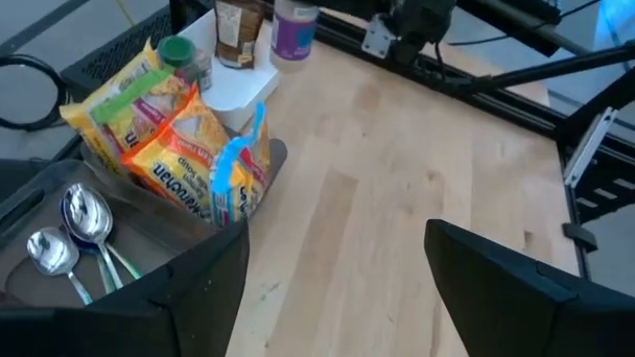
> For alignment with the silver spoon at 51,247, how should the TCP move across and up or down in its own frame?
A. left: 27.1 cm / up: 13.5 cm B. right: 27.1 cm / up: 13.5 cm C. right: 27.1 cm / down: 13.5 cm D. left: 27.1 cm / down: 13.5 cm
D. left: 27.1 cm / down: 13.5 cm
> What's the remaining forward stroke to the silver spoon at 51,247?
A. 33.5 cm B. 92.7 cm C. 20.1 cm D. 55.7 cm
C. 20.1 cm
